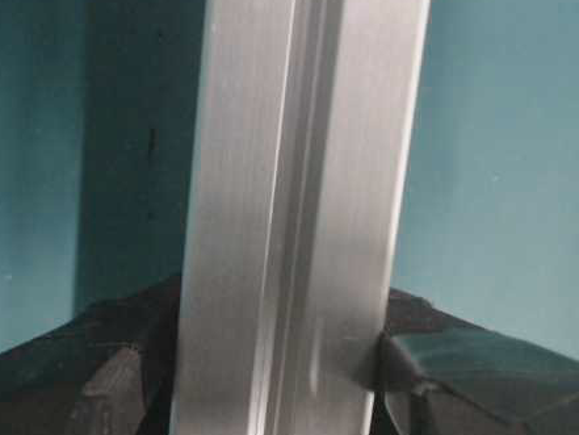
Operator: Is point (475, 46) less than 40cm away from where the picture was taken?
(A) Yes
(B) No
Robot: (A)
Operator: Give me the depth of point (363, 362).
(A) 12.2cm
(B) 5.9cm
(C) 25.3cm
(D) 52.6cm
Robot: (A)
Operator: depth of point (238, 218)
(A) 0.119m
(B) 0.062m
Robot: (A)
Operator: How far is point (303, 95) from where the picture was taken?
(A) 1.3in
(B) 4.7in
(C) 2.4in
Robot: (B)
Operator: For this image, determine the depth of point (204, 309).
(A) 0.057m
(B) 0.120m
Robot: (B)
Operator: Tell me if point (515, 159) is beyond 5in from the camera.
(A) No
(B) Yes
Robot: (B)
